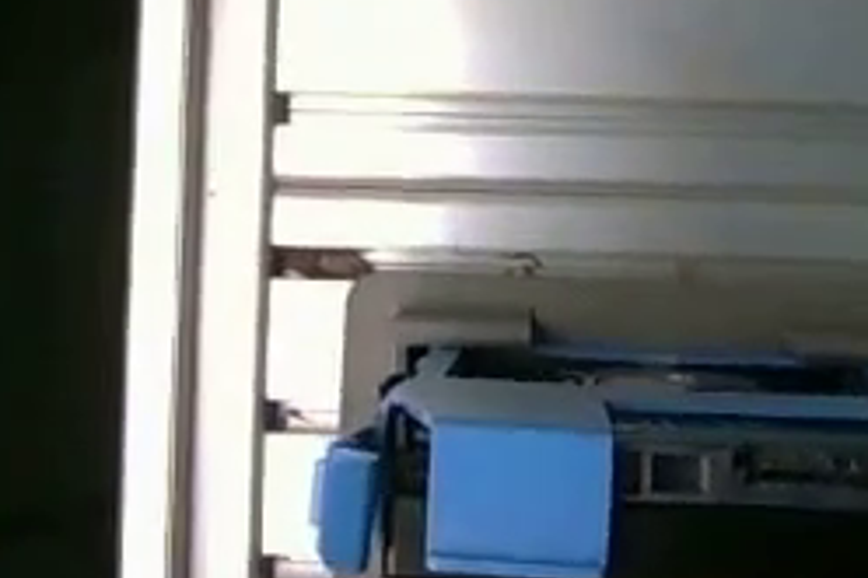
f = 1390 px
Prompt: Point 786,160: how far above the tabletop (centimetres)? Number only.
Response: 0.0

